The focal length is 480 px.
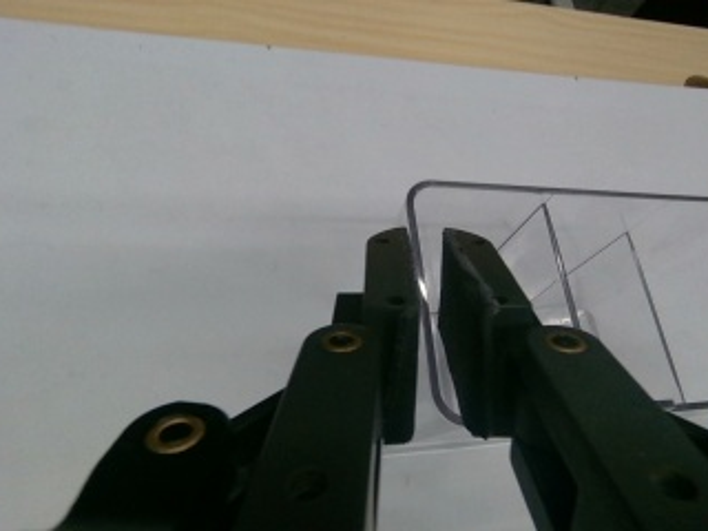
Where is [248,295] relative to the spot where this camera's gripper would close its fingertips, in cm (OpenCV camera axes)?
(-6.3, 0.5, 9.8)

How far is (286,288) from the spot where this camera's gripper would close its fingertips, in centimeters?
11.3

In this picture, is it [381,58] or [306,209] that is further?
[381,58]

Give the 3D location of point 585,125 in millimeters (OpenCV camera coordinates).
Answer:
(146, -89, 292)

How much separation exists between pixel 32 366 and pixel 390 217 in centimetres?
15.9

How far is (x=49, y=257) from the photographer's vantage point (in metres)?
0.202

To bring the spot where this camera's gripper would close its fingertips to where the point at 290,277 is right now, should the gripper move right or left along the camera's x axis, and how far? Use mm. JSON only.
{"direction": "left", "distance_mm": 46}

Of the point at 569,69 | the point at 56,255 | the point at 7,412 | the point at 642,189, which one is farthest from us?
the point at 569,69

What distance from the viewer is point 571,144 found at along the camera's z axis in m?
0.283

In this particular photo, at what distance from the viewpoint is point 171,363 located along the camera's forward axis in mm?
193

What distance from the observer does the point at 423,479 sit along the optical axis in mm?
191

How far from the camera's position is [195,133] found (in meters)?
0.239

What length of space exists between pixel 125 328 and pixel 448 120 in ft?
0.641

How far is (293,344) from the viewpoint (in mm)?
205

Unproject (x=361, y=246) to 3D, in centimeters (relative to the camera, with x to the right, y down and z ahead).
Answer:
(0.4, -0.9, 23.0)

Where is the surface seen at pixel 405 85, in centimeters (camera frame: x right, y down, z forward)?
(3.0, -10.5, 27.7)

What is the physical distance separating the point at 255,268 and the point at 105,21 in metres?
0.182

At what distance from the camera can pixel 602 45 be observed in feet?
1.183

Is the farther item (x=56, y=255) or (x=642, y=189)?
(x=642, y=189)

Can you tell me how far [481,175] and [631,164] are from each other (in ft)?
0.350

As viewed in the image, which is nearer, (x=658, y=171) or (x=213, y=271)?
(x=213, y=271)

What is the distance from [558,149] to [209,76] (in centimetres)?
20.1

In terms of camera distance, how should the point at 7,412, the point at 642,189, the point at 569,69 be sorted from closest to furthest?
the point at 7,412 → the point at 642,189 → the point at 569,69

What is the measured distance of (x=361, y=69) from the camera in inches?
10.87

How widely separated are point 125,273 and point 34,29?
5.53 inches

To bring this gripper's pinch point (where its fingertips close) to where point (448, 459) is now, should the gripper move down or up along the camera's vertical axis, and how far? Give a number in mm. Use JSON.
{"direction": "down", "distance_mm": 73}

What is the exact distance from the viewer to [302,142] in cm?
24.8
